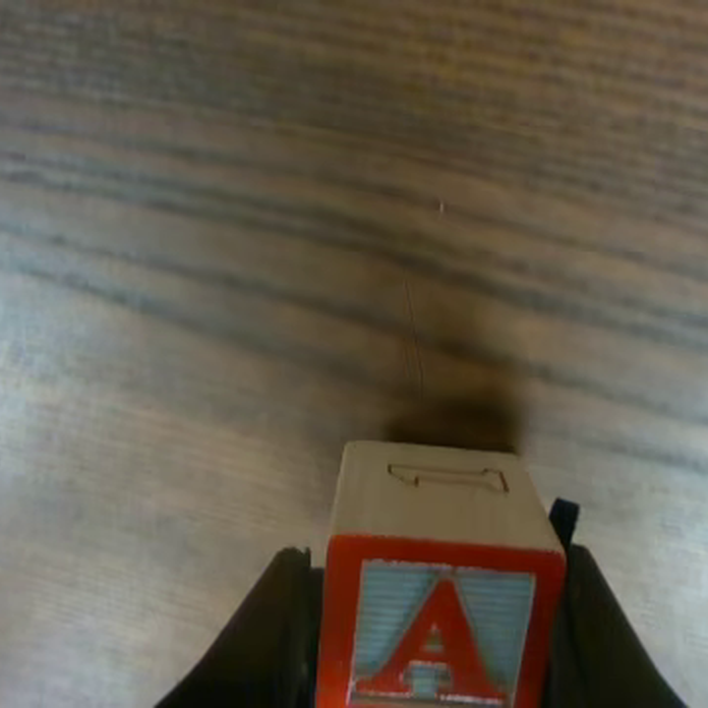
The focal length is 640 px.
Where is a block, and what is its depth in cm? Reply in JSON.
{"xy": [445, 561], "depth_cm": 7.7}
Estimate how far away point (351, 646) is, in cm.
7.9
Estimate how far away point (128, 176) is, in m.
0.10
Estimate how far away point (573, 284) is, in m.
0.10
